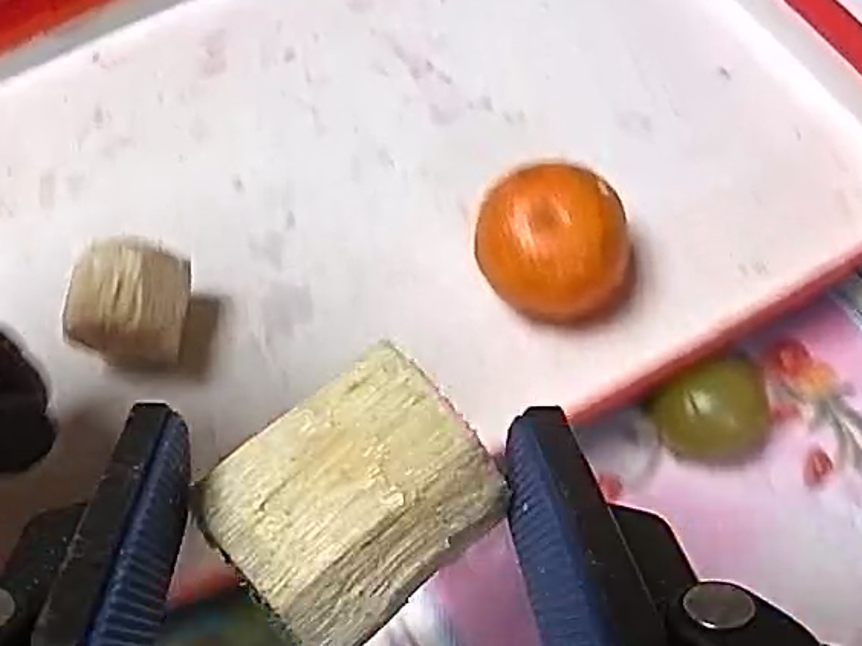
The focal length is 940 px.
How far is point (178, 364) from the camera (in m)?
0.23
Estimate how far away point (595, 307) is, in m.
0.21
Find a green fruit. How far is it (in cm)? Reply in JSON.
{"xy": [711, 416], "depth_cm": 19.1}
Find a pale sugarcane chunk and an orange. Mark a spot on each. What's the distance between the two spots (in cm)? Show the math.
Pale sugarcane chunk: pixel (337, 512), depth ≈ 10.9 cm
Orange: pixel (549, 222), depth ≈ 20.8 cm
Gap across the image ≈ 5.7 cm
Depth gap = 20.8 - 10.9 = 9.9 cm
Distance = √(gap across the image² + depth gap²) = √(5.7² + 9.9²) = 11.4 cm
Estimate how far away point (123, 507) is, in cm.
9.6
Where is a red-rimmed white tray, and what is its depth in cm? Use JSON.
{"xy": [295, 78], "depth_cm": 28.8}
